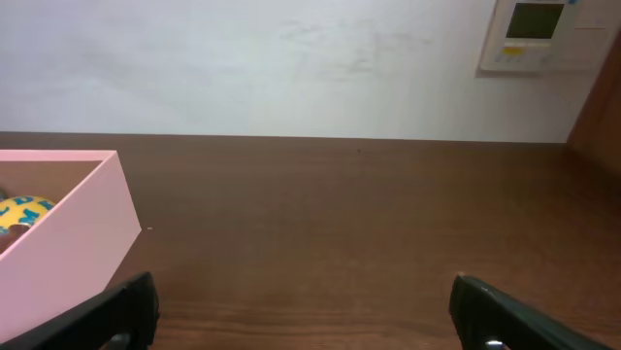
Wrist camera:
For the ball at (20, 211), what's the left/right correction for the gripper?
Left by 26.5 centimeters.
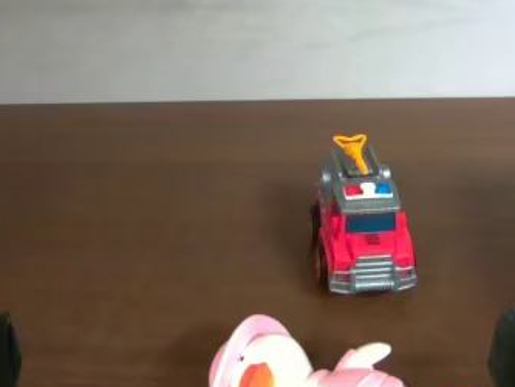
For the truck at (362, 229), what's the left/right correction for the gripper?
Right by 6.8 centimeters.
